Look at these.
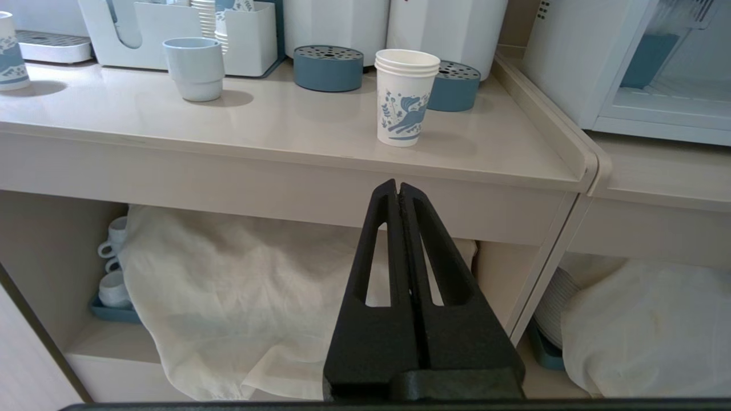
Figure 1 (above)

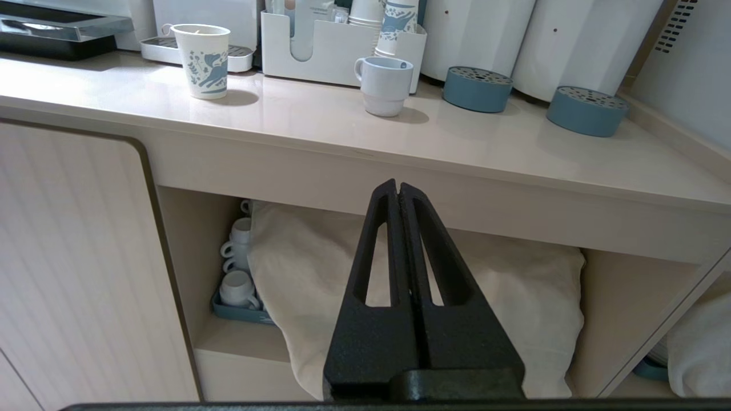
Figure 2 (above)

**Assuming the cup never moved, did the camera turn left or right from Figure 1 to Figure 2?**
Left.

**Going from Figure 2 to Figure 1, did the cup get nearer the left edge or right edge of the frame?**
Left edge.

